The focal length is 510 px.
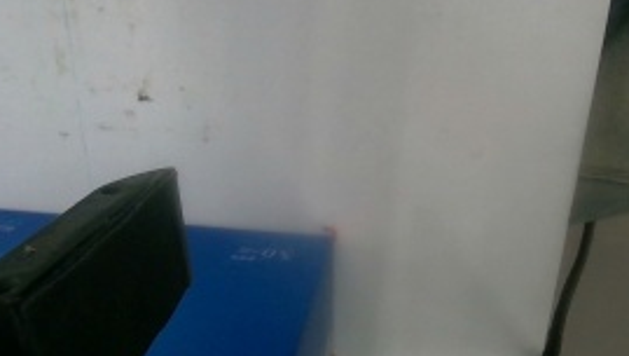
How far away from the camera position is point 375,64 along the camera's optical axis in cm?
28.0

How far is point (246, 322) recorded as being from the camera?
0.24m

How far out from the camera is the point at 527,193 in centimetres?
29.0

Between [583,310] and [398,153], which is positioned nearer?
[398,153]

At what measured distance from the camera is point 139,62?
304 millimetres

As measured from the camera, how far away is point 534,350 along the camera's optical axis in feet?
1.06

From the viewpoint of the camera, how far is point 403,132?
290 mm

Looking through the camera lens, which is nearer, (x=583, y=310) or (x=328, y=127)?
(x=328, y=127)

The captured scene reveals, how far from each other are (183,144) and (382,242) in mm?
134

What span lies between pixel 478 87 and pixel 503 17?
0.04 meters

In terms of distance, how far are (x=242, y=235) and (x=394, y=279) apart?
99 millimetres

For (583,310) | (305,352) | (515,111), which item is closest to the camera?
(305,352)

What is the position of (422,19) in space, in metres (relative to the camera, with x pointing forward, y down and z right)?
(0.268, -0.085, 0.058)

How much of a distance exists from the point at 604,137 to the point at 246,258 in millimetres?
284

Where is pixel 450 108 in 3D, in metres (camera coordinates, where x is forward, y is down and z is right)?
(0.281, -0.039, 0.077)

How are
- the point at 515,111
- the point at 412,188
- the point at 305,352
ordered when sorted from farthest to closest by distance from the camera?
1. the point at 412,188
2. the point at 515,111
3. the point at 305,352

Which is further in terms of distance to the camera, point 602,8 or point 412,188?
point 412,188

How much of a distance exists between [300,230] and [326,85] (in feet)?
0.30

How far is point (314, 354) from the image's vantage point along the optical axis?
27.1cm

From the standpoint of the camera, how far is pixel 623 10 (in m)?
0.38

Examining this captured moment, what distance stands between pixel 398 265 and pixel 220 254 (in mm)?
109

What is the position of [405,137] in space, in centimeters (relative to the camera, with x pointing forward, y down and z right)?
(29.1, -2.4, 5.3)

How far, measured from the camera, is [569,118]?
0.27m
